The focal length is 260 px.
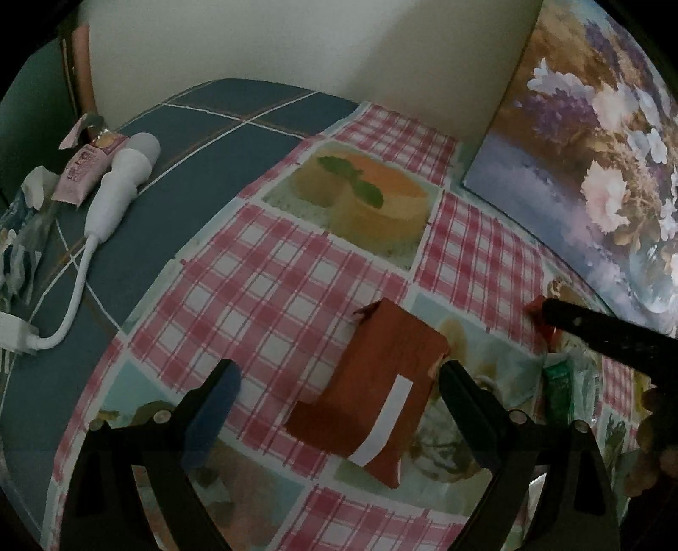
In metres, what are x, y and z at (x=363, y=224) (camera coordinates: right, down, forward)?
(0.017, -0.046, 0.174)

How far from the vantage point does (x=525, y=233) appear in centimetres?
21.7

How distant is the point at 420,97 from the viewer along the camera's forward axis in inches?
10.16

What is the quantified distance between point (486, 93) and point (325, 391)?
1.187 feet

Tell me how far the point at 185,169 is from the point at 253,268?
127 mm

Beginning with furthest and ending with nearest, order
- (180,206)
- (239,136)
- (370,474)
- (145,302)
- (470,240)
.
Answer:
(239,136), (470,240), (180,206), (145,302), (370,474)

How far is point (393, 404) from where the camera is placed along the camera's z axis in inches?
3.80

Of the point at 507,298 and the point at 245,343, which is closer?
the point at 245,343

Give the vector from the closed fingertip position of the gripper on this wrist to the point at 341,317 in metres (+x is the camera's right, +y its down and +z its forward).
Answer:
(0.002, -0.021, 0.008)

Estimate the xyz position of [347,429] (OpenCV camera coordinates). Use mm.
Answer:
(4, 53, 90)

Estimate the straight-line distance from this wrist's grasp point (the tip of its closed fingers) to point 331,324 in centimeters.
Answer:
1.9

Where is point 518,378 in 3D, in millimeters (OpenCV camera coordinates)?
(121, 58, 137)

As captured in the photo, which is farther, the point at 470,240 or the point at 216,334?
the point at 470,240

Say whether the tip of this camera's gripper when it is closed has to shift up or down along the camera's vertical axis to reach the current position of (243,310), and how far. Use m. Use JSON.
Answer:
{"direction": "up", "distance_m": 0.025}

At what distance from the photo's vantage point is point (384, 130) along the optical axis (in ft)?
0.851

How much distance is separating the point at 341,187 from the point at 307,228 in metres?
0.053

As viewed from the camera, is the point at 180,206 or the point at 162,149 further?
the point at 162,149

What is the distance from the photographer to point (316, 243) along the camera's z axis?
16.0cm

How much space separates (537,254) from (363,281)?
0.195 m

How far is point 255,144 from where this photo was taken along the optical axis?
0.206 metres

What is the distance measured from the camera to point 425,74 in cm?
23.2

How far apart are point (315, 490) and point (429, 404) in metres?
0.073

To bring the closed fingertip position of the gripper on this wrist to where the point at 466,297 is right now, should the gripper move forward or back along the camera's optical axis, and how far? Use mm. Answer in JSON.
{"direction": "forward", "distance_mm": 29}

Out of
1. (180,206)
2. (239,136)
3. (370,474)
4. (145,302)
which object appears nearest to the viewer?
(370,474)

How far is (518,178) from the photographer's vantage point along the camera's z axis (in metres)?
0.192

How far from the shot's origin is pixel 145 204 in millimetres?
154

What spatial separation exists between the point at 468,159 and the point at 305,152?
19.7cm
